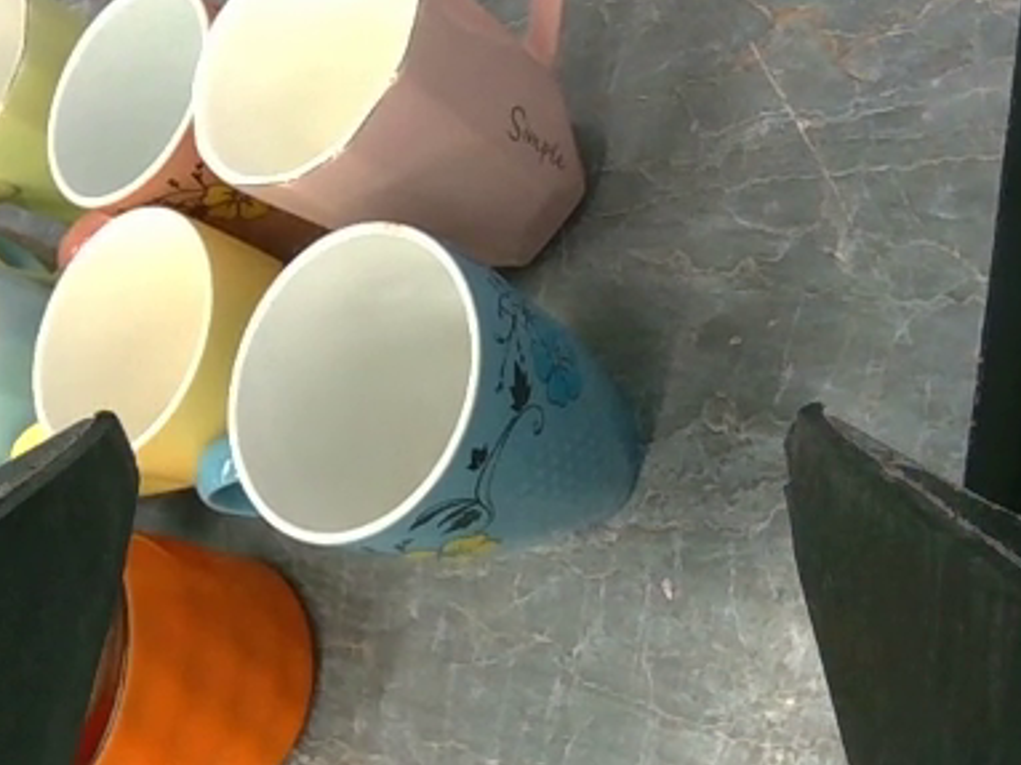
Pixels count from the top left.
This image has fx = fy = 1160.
Query: Is a finger opening of 3 cm too small for the blue cup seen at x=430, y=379? Yes or no?
Result: Yes.
Query: which direction does the blue cup need to be dragged to reach the orange mug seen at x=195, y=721, right or left?
Result: Left.
Query: With the orange mug as the fixed target, is the blue cup moved down or up in the image?
Result: Down.
